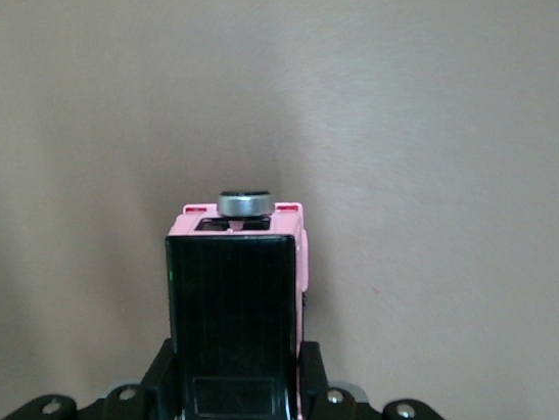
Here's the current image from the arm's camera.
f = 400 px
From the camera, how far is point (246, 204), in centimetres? 13.5cm
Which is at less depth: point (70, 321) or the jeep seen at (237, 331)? the jeep seen at (237, 331)
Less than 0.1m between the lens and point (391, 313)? no
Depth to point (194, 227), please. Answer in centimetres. 13.0cm
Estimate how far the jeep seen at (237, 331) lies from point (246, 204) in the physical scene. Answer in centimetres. 4.2cm
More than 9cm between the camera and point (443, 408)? yes
